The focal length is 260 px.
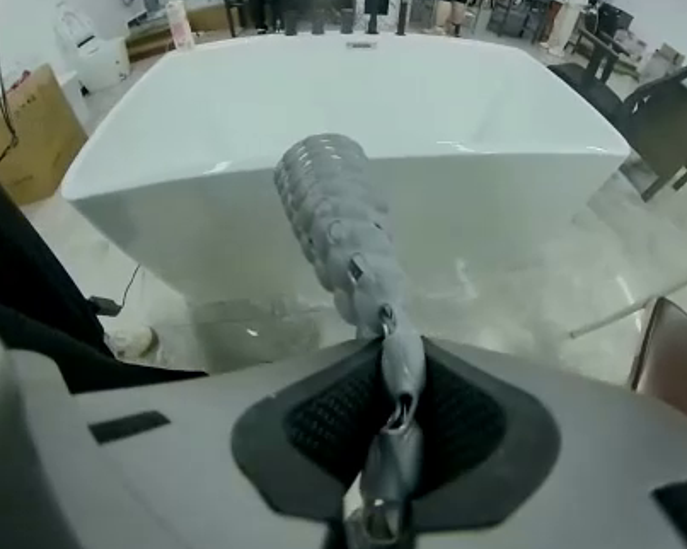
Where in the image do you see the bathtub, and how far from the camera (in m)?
(532, 157), 0.395 m

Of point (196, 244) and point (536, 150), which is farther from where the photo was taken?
point (196, 244)

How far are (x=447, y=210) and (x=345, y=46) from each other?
2.293ft

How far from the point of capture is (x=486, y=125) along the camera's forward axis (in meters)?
0.899

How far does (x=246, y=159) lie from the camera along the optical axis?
1.294 ft

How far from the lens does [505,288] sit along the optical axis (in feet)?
2.794

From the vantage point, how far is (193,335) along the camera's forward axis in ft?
2.837

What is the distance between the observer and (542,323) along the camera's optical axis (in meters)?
0.782

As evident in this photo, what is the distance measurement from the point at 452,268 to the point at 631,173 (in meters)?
1.787

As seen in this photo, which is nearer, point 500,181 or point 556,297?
point 500,181

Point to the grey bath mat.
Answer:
(336, 208)

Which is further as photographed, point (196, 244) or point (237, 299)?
point (237, 299)

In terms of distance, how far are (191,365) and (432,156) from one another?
0.932 metres

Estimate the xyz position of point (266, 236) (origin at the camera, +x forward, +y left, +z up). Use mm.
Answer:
(568, 169, 80)

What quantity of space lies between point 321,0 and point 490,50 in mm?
2699

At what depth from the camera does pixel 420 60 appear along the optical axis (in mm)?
711

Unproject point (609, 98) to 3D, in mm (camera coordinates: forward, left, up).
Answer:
(730, -1466, 925)

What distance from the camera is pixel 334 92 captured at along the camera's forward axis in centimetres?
80.7

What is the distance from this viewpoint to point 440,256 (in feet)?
2.512
